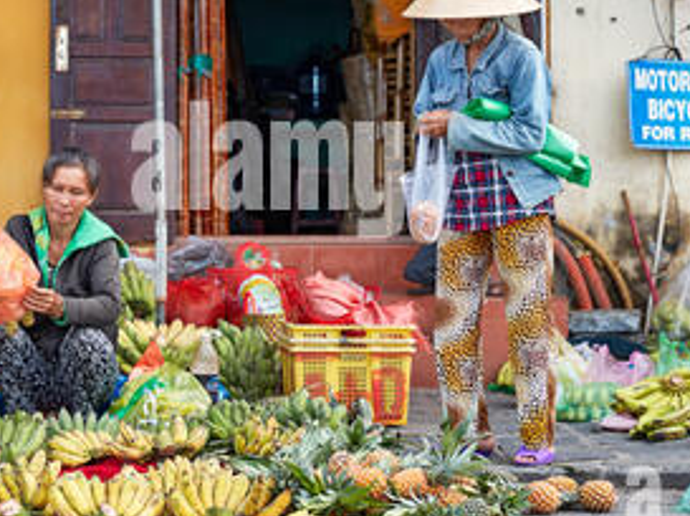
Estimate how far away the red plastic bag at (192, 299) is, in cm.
657.0
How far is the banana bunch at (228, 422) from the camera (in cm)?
476.4
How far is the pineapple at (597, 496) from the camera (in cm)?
415.2
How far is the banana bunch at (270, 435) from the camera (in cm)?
447.9
